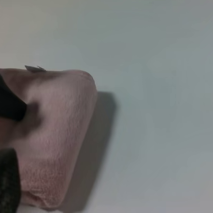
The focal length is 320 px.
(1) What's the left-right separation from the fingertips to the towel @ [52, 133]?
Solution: 90 mm to the left
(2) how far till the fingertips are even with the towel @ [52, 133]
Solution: ~211 mm
